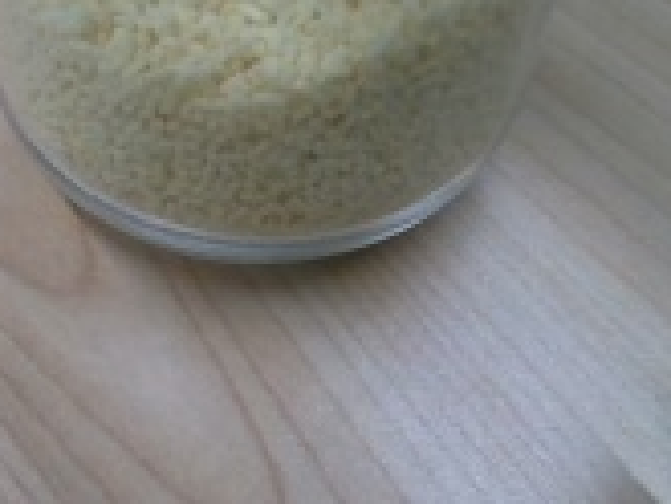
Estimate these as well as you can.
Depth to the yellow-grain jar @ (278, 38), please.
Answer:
~99 millimeters
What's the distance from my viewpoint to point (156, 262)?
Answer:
~134 millimeters
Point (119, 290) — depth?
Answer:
~131 millimeters
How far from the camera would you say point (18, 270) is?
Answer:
~130 millimeters
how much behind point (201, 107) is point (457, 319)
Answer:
~35 millimeters
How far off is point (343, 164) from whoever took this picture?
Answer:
~112 millimeters
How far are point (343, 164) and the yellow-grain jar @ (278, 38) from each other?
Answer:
~19 millimeters
